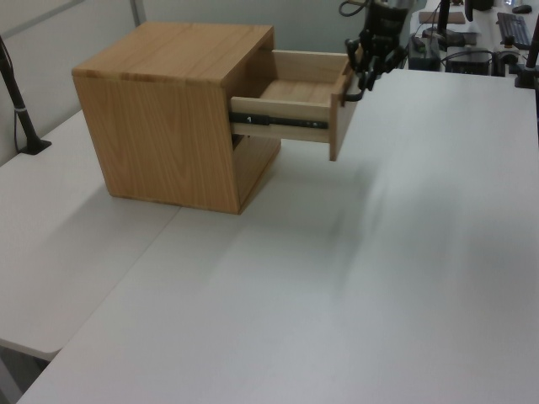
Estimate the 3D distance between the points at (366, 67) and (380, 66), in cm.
2.8
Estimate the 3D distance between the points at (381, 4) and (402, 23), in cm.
5.7
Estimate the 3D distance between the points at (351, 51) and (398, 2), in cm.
13.0
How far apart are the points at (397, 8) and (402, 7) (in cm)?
1.5
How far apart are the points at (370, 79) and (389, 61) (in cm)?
5.3
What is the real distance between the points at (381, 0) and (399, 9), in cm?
4.3
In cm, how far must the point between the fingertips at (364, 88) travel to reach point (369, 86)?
1.2
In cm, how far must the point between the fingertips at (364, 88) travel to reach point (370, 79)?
2.3
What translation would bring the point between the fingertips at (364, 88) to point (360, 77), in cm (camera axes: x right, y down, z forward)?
-1.4, -1.9, -2.6
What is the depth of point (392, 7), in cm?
97.4
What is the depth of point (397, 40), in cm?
103.7
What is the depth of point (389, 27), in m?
0.990
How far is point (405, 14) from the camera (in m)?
0.989
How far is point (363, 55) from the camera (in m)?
1.069
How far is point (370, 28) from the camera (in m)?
1.006
